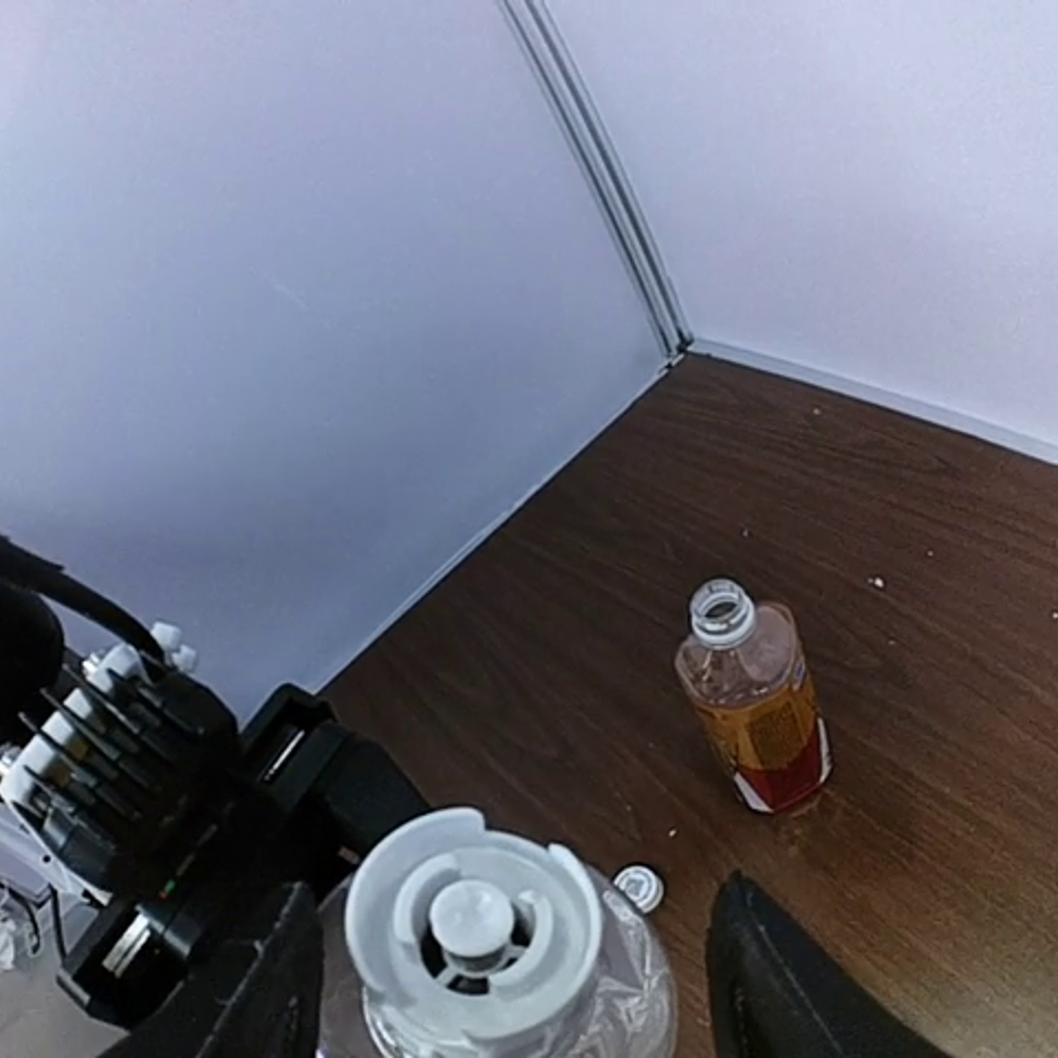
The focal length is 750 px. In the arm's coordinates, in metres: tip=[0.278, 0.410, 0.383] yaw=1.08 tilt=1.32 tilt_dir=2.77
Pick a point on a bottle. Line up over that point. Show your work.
Bottle: at (743, 671)
Where the gripper would land: (514, 925)
Gap right in the image: about 0.025 m
Gap up in the image: about 0.187 m
Image right, in the arm's axes = (cos(yaw), sin(yaw)) = (cos(1.08), sin(1.08)) = (0.471, 0.882)
Image up, in the arm's axes = (-sin(yaw), cos(yaw)) = (-0.882, 0.471)
Move = gap right * image right + gap up * image up = 0.025 * (0.471, 0.882) + 0.187 * (-0.882, 0.471) = (-0.153, 0.110) m
Target = tip + move = (0.278, 0.410) + (-0.153, 0.110) = (0.125, 0.520) m
Length of the move = sqrt((-0.153)^2 + 0.110^2) = 0.188 m
Lined up before moving (within 0.02 m)? 0.188 >= 0.02, so no
